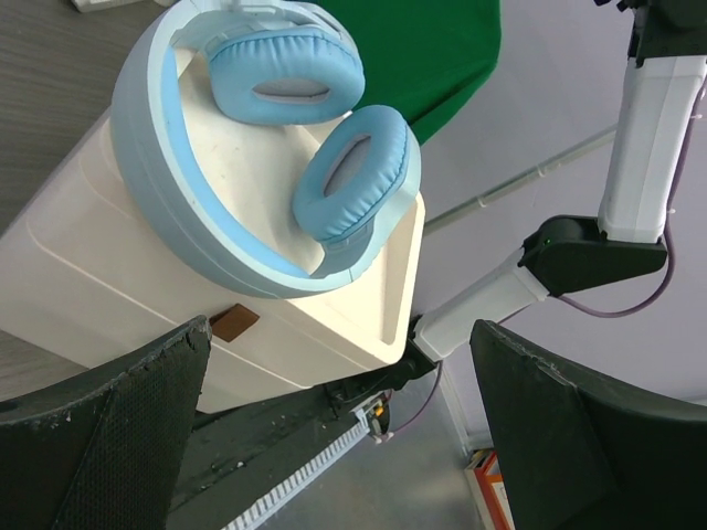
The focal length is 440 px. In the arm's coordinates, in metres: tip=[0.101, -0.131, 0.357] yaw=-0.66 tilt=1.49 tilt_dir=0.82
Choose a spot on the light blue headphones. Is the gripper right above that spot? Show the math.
Light blue headphones: pixel (283, 60)
Spot straight below the gripper: (3, 448)
Error right in the picture ~ -0.015 m, after correcting for the viewing angle (in raw pixels, the point is right of the landing spot)
Error up in the picture ~ 0.176 m
Picture right, in the arm's axes = (cos(yaw), sin(yaw)) = (cos(-0.66), sin(-0.66)) = (0.790, -0.613)
Picture up, in the arm's axes = (-sin(yaw), cos(yaw)) = (0.613, 0.790)
Move = error right * picture right + error up * picture up = -0.015 * (0.790, -0.613) + 0.176 * (0.613, 0.790) = (0.096, 0.148) m
Goal = tip + move = (0.101, -0.131) + (0.096, 0.148) = (0.197, 0.017) m
Distance to move = sqrt(0.096**2 + 0.148**2) = 0.176 m
Lined up (within 0.02 m)? 0.176 >= 0.02, so no
